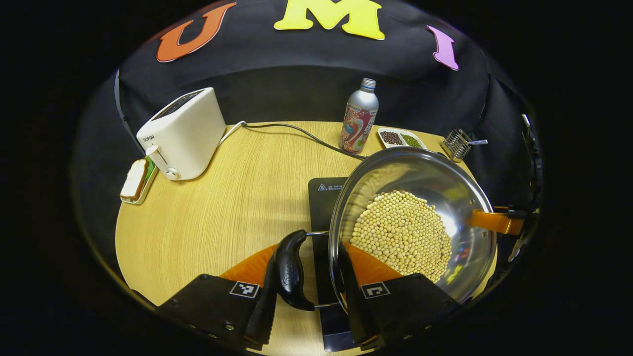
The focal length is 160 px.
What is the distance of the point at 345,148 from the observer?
1.006ft

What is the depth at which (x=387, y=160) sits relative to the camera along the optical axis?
0.171m

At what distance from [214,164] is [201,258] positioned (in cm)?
20.8

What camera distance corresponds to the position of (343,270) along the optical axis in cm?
9.2

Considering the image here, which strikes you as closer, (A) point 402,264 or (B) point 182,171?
(A) point 402,264

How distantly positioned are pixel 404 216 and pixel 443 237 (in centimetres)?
8.6

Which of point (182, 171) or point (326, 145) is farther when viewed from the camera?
point (326, 145)

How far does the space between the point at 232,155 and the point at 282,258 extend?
0.898ft

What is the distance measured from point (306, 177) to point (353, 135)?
122 millimetres

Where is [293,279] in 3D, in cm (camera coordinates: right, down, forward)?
(-1.5, 7.6, 8.6)

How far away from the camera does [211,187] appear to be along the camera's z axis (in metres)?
0.241

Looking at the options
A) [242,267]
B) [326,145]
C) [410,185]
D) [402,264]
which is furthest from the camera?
[326,145]

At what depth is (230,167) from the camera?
0.273m

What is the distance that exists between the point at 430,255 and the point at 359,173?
0.171 meters

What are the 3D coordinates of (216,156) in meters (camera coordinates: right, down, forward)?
(-0.213, -0.058, 0.292)

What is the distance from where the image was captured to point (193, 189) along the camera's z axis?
0.235 metres

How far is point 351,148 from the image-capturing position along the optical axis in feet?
0.990

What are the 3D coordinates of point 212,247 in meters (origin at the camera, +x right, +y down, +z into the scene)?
(-0.155, 0.116, 0.181)

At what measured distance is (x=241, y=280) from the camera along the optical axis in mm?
72

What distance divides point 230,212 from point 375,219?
0.212 metres

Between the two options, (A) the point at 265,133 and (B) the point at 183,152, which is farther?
(A) the point at 265,133

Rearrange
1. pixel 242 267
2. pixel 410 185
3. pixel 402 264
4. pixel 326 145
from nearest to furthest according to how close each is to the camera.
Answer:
pixel 242 267 < pixel 402 264 < pixel 410 185 < pixel 326 145

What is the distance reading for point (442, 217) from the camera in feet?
0.631
